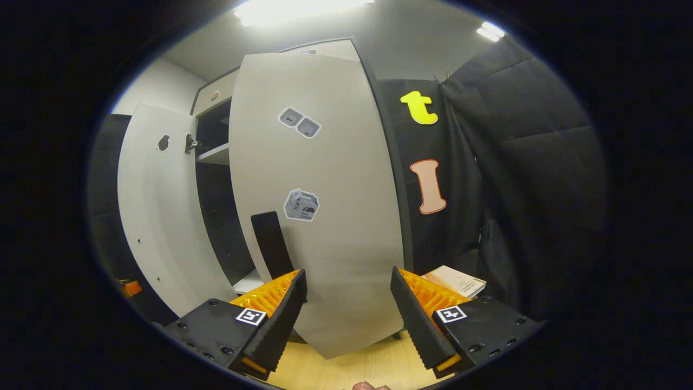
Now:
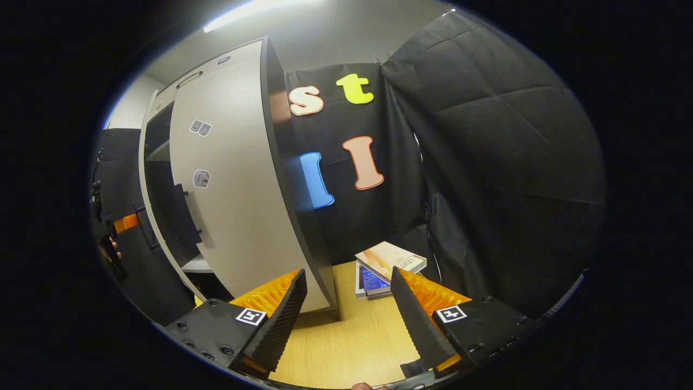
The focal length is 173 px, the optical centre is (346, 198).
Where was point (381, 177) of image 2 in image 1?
[444, 203]
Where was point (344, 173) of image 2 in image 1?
[412, 195]
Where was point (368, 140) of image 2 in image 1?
[434, 163]
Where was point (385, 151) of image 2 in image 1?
[447, 176]
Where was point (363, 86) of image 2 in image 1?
[426, 106]
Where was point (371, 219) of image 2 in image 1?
[430, 243]
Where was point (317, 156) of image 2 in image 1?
hidden
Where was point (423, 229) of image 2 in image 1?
[474, 254]
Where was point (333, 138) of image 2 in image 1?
[403, 159]
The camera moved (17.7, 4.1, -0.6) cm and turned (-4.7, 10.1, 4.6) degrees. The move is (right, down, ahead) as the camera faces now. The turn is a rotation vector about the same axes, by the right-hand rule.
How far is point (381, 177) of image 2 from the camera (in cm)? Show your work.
In image 1: (444, 203)
Lens distortion: too large to triangulate
Estimated depth ≈ 88.6 cm
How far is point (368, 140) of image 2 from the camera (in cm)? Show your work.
In image 1: (434, 163)
Lens distortion: too large to triangulate
Estimated depth ≈ 85.8 cm
